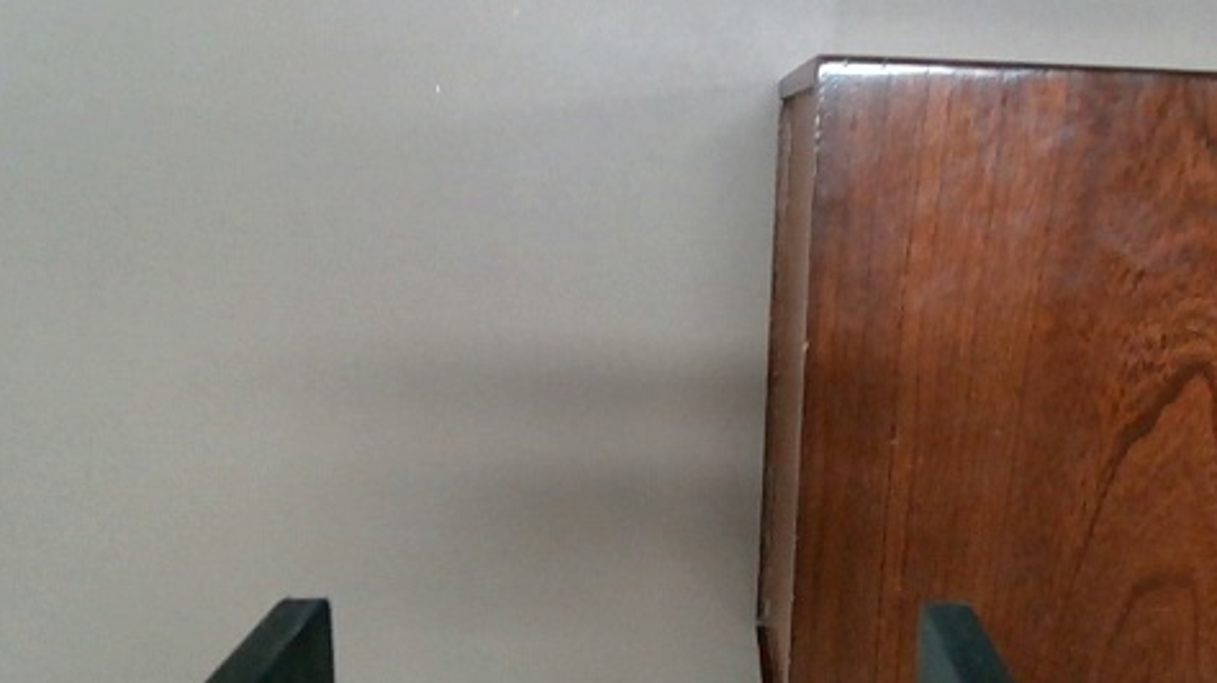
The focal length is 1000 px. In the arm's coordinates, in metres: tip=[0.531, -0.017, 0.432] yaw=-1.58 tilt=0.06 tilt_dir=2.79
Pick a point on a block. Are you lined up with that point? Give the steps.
Block: at (1107, 327)
Where the gripper would land: (687, 253)
Gap right in the picture ≈ 0.169 m
Gap up in the picture ≈ -0.003 m
Picture right, in the arm's axes = (cos(yaw), sin(yaw)) = (cos(-1.58), sin(-1.58)) = (-0.009, -1.000)
Picture up, in the arm's axes = (-sin(yaw), cos(yaw)) = (1.000, -0.009)
Move = gap right × picture right + gap up × picture up = 0.169 × (-0.009, -1.000) + (-0.003) × (1.000, -0.009) = (-0.005, -0.169) m
New position = tip + move = (0.531, -0.017) + (-0.005, -0.169) = (0.526, -0.186) m
Distance to move = √((-0.005)² + (-0.169)²) = 0.169 m
Lined up (within 0.02 m)? 0.169 ≥ 0.02, so no
